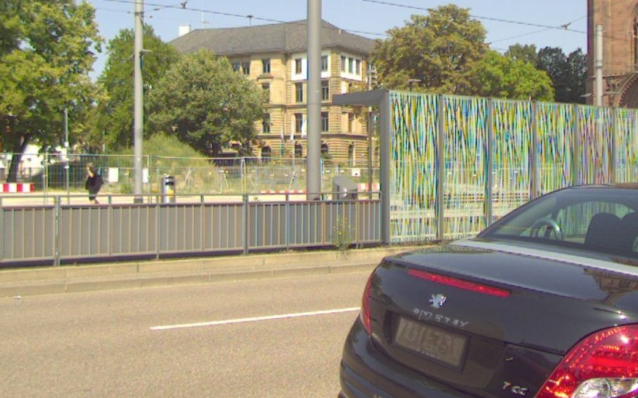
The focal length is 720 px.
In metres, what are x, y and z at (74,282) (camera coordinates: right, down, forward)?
(-3.20, 1.05, 9.53)

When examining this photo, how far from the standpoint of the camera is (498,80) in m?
72.4

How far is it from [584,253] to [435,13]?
77.7 metres

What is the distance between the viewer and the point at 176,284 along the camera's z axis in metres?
9.79

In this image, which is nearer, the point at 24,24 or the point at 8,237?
the point at 8,237

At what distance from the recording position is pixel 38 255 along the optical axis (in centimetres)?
1008

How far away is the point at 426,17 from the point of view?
77647 mm

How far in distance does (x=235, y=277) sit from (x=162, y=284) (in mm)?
1049

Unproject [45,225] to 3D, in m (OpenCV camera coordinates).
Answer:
(-3.76, 0.35, 9.96)

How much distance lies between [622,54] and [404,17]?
2426 cm

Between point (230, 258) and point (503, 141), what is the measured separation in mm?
6041

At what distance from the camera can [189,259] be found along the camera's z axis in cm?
1087

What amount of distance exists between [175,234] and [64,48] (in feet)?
190

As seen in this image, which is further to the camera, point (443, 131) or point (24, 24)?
point (24, 24)

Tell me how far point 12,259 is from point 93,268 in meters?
1.11

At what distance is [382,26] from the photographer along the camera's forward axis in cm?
7898

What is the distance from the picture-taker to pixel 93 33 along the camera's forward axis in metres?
63.1

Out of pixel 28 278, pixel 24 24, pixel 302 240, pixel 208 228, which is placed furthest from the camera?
pixel 24 24

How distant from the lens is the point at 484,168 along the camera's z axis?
45.5 ft

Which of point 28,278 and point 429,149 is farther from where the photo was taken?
point 429,149

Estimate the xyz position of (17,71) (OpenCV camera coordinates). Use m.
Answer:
(-23.08, -9.43, 55.03)

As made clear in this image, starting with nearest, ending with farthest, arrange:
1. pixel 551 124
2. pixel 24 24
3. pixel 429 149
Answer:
pixel 429 149
pixel 551 124
pixel 24 24

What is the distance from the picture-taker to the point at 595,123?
51.4 ft
